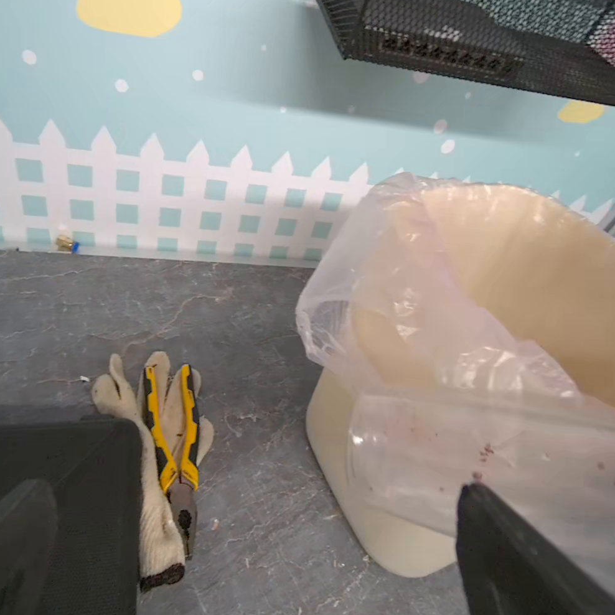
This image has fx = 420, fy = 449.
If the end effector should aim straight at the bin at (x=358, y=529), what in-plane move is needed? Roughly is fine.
10 cm to the right; 28 cm down
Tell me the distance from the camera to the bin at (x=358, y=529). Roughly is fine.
about 38 cm
